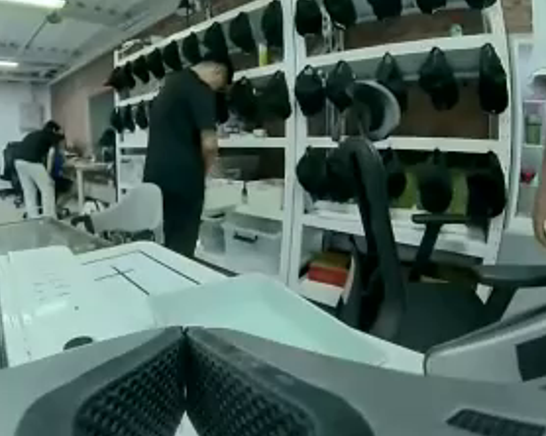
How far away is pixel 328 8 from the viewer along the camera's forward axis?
1337 millimetres

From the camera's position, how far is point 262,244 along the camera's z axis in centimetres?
188.4

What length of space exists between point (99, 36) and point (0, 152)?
2711mm

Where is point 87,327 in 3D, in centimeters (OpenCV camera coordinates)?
(-12.7, 8.3, 18.0)

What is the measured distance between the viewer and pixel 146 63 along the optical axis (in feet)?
7.197

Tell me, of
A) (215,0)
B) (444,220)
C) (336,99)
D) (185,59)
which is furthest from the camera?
(215,0)

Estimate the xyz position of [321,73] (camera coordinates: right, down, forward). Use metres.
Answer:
(0.290, -0.765, 1.542)

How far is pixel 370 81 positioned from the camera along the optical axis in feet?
2.555

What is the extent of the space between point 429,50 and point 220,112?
1249 millimetres

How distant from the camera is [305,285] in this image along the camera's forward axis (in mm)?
1895

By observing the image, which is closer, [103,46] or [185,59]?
[185,59]

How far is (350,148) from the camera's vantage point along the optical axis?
817mm

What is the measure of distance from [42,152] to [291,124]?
3.008m

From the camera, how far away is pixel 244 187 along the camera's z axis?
6.350 ft

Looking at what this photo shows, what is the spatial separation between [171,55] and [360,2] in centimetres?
140.7

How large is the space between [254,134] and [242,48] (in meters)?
0.563

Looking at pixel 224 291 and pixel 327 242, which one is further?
pixel 327 242

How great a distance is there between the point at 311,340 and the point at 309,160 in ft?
4.350

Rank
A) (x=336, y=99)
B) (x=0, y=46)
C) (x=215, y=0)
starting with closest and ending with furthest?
(x=336, y=99)
(x=215, y=0)
(x=0, y=46)

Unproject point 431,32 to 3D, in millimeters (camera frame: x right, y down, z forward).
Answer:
(1094, -1138, 1726)

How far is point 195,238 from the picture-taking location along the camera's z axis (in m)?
1.653

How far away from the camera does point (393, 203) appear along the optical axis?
1618 millimetres

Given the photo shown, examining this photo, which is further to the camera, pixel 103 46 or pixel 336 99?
pixel 103 46
